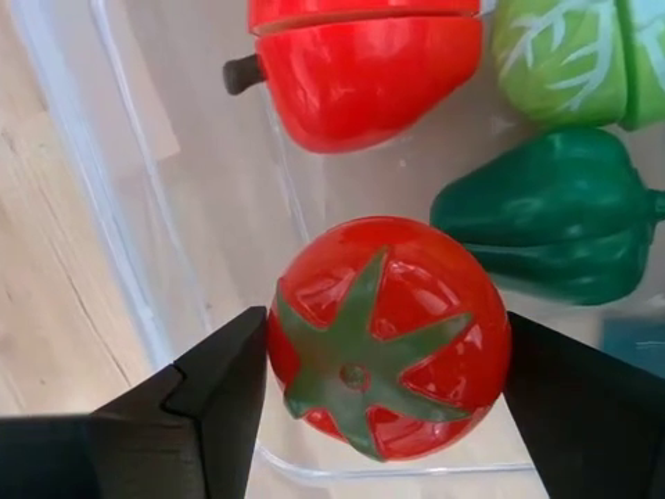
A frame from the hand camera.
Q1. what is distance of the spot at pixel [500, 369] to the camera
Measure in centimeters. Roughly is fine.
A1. about 9 centimeters

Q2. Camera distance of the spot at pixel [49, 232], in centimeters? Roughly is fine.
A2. about 20 centimeters

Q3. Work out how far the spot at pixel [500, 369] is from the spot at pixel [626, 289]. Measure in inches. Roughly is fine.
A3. about 2 inches

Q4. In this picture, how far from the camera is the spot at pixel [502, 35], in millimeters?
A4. about 107 millimeters

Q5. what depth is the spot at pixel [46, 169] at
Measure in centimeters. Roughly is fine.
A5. about 19 centimeters

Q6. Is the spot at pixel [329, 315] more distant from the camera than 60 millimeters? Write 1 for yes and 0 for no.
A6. 1

